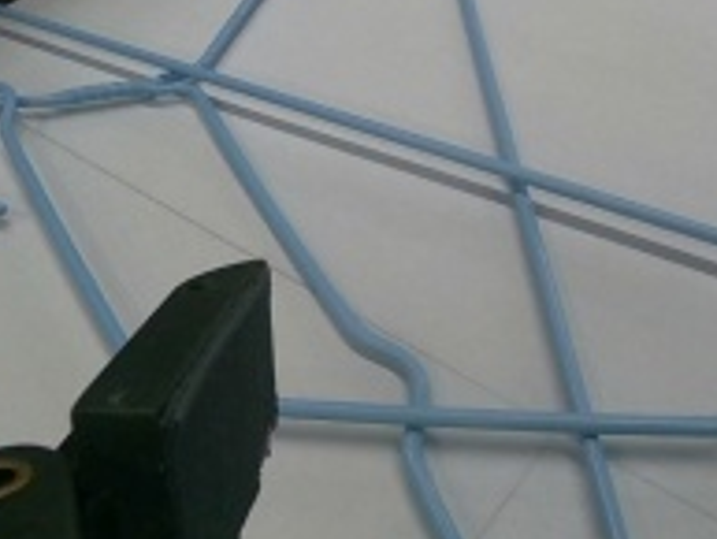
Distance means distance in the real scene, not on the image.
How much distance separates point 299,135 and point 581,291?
10.8 cm

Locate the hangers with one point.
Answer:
[510, 176]

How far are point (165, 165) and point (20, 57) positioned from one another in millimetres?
101

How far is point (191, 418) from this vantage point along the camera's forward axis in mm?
73

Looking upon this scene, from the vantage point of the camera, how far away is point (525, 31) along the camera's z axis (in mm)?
276

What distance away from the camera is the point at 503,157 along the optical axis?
237 mm

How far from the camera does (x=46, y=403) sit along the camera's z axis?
0.212 m

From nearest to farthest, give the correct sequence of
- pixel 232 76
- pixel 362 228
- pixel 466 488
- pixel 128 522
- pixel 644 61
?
pixel 128 522
pixel 466 488
pixel 362 228
pixel 644 61
pixel 232 76

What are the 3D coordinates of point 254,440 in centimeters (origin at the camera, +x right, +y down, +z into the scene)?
(-1.2, 2.0, 9.3)

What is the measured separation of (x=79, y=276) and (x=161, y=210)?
0.031 meters

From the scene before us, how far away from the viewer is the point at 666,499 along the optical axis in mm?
162

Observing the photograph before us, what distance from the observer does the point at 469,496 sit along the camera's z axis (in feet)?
0.562

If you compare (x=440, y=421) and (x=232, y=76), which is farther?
(x=232, y=76)

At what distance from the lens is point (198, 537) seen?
0.248ft

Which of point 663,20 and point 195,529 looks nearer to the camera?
point 195,529

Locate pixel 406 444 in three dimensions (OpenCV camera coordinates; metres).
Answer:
(0.011, 0.039, 0.181)

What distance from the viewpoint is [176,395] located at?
7.3 centimetres

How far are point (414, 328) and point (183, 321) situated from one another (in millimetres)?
121
